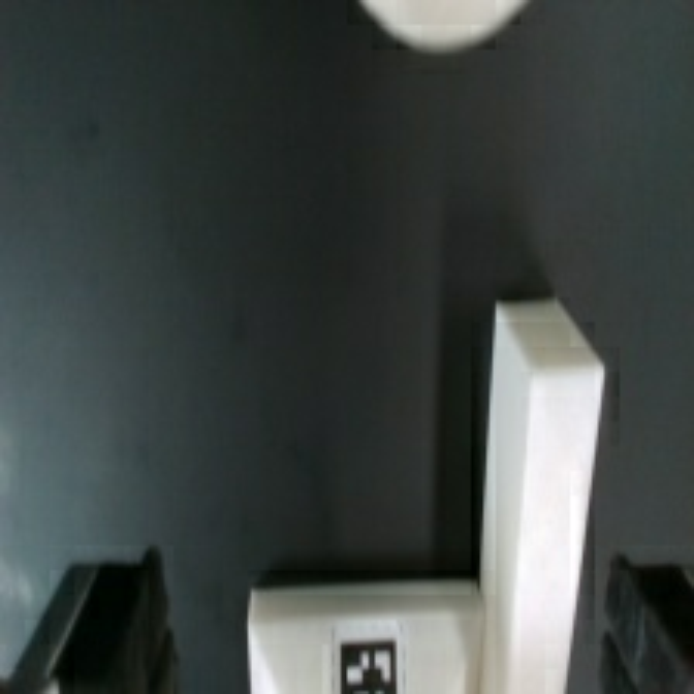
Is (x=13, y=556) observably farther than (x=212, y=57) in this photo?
Yes

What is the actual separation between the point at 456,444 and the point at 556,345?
0.04m

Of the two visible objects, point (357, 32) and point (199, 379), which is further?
point (199, 379)

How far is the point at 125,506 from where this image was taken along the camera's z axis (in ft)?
0.56

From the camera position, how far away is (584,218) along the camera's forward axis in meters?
0.16

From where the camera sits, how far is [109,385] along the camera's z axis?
159 millimetres

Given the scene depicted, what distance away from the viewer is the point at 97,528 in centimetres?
17.1

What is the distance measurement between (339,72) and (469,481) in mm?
93

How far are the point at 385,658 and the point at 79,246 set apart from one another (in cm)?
12.5

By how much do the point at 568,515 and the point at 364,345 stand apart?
2.68 inches

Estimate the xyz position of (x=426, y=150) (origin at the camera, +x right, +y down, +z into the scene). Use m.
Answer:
(0.023, -0.033, 0.149)

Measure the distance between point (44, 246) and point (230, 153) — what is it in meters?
0.06

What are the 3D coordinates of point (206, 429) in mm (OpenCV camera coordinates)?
(-49, 17, 165)

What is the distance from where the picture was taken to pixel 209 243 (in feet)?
0.49

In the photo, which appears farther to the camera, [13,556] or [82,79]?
[13,556]

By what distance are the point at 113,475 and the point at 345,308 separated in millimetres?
85

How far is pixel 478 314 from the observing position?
0.532 ft

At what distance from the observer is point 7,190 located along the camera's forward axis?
0.471ft

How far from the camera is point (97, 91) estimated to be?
0.14 m

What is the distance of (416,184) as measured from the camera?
151mm

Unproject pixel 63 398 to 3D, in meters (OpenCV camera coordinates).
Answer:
(-0.093, 0.010, 0.159)
